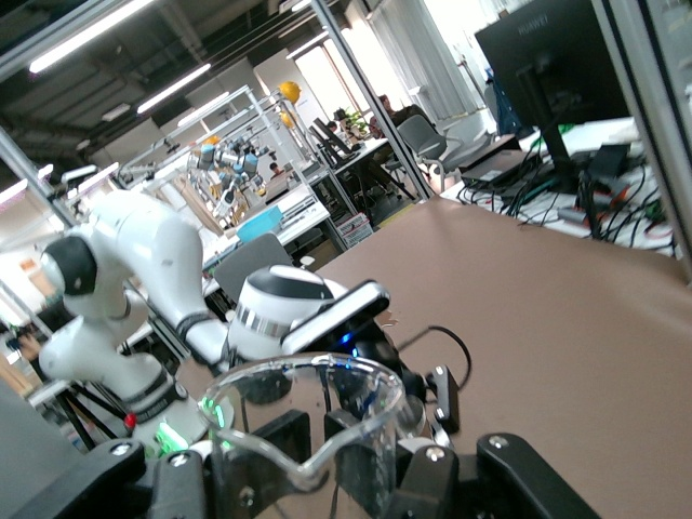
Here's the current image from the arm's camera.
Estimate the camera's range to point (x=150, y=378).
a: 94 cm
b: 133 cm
a: 94 cm
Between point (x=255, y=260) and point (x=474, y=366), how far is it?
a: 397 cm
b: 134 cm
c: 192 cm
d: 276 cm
c: 192 cm
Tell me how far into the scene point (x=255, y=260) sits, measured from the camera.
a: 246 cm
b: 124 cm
a: 246 cm
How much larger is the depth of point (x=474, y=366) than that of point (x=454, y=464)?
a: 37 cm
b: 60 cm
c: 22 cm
b: 60 cm
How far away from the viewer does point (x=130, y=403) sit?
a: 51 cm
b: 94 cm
b: 94 cm
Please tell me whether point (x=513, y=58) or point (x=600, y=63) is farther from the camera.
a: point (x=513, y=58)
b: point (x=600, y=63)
a: point (x=513, y=58)
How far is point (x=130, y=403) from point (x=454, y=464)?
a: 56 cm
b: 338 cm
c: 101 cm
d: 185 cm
c: 101 cm
